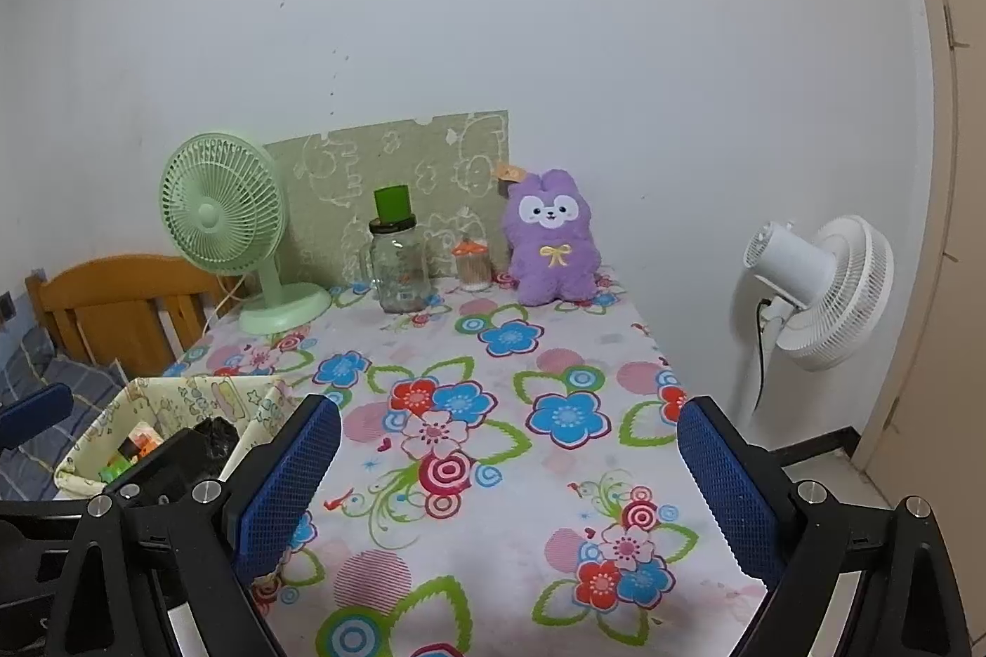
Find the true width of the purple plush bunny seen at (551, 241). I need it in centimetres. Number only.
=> 12.4
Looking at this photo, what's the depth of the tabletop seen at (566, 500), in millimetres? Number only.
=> 300
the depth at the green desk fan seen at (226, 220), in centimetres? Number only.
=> 48.8
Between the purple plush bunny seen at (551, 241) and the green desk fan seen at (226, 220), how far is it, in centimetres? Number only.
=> 45.8
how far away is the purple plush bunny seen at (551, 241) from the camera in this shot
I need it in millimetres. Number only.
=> 616
